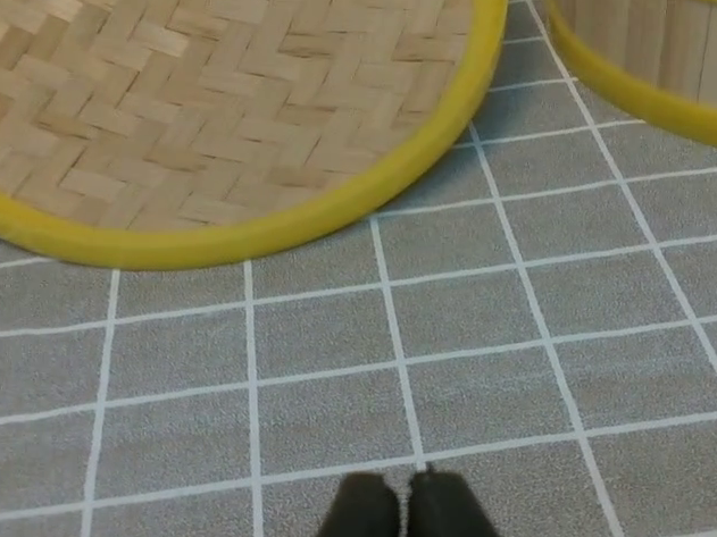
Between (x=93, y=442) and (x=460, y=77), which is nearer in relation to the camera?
(x=93, y=442)

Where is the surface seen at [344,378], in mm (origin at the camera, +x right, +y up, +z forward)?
(-4, -35, 323)

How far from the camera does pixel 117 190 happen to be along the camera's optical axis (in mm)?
395

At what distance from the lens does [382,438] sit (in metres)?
0.30

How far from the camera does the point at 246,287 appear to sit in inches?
14.18

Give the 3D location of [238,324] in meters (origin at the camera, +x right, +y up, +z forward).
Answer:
(-0.041, -0.019, 0.346)

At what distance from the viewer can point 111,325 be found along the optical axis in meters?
0.35

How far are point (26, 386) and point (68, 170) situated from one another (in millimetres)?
104

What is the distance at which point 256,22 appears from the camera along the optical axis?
455 mm

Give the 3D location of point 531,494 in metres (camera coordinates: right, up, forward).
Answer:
(0.048, -0.063, 0.283)

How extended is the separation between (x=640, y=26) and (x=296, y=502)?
0.764 feet

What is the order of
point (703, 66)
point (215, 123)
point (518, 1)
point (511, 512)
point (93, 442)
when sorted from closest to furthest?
1. point (511, 512)
2. point (93, 442)
3. point (703, 66)
4. point (215, 123)
5. point (518, 1)

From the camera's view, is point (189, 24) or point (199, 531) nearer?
point (199, 531)

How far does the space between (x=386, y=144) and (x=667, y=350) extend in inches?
5.35

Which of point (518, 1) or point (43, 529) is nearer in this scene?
point (43, 529)

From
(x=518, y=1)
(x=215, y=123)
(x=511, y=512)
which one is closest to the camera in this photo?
(x=511, y=512)

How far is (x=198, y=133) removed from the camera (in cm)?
41.7

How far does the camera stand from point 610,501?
0.28 meters

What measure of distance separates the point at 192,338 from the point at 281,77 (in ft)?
0.46

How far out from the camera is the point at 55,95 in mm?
428

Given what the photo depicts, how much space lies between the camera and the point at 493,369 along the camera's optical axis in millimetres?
320

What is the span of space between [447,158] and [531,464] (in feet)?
0.52

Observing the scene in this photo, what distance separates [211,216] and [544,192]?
0.13 metres
